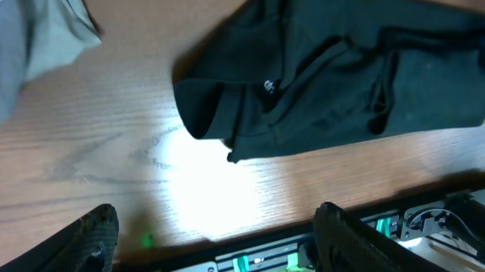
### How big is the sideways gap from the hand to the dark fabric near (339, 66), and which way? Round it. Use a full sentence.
The side offset from the fingertips to the dark fabric near (339, 66) works out to 14 centimetres right.

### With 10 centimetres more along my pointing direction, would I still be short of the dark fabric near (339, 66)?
Yes

